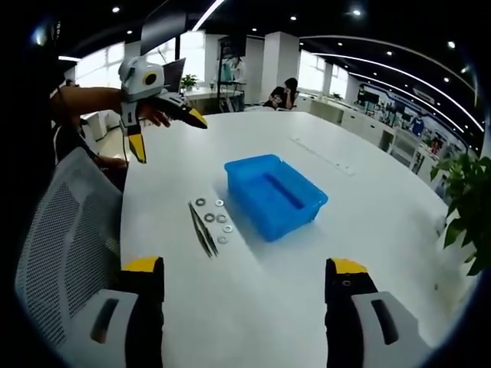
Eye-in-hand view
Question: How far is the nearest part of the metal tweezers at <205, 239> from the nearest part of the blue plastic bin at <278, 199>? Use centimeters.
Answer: 7 centimetres.

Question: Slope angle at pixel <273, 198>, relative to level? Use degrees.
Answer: 0°.

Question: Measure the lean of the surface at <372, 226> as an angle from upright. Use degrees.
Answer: 90°.

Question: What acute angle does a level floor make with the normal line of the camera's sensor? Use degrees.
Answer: 37°.

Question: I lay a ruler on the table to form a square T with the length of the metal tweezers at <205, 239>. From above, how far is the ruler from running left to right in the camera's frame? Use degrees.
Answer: 32°.

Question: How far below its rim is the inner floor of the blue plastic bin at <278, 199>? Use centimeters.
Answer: 5 centimetres.

